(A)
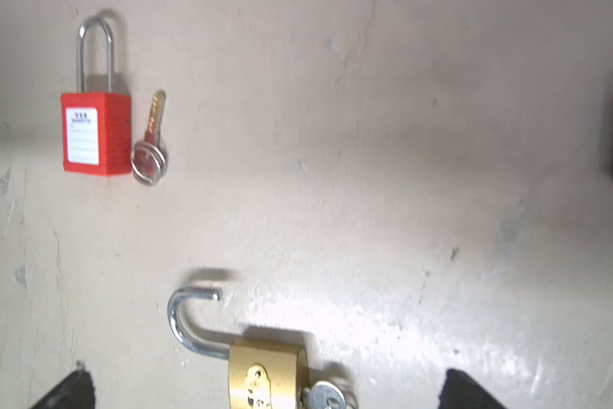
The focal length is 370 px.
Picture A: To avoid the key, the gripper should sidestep right.
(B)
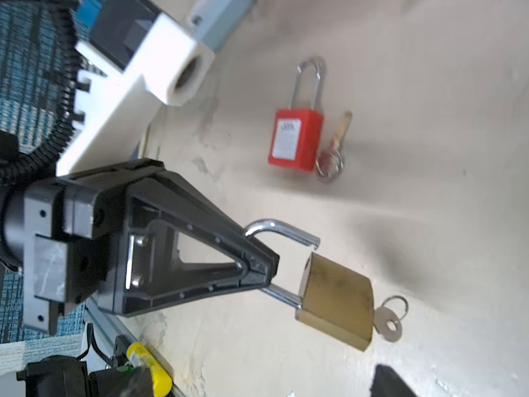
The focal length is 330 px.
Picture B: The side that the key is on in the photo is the right.
